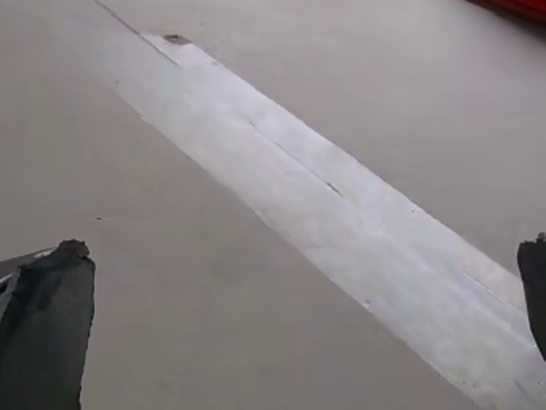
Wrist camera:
Q1. Determine whether the spot at x=215, y=36 is located at a distance greater than 20 inches from the camera. (yes/no)
A1. no

Q2. Check: the spot at x=215, y=381 nearer than 4.4 inches to camera? (yes/no)
A2. no

Q3. What's the range from the camera to the spot at x=276, y=32?
A3. 13.1 inches

